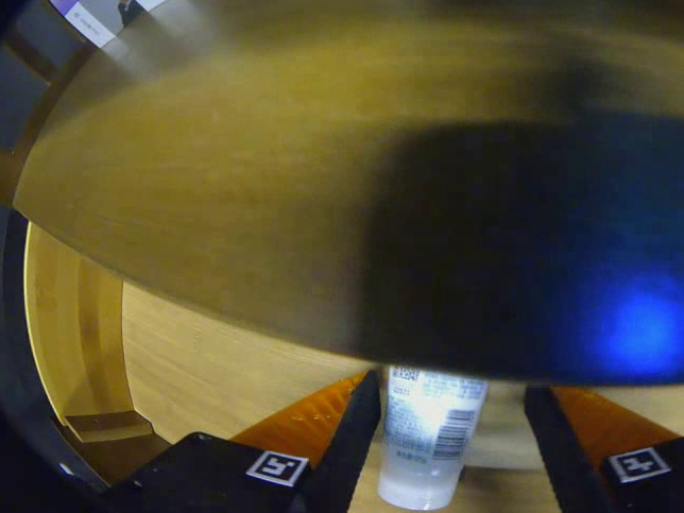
Q1. Could you check if the open drawer @ <216, 364> is closer to the camera than 0.1 m? Answer yes or no.
A1. no

Q2. Could you check if the surface at <464, 469> is closer to the camera than 0.28 m? Answer yes or no.
A2. yes

Q3. Could you check if the surface at <232, 394> is closer to the camera than 0.16 m? Answer yes or no.
A3. no

Q4. Could you check if the surface at <227, 370> is closer to the camera than 0.11 m? Answer yes or no.
A4. no

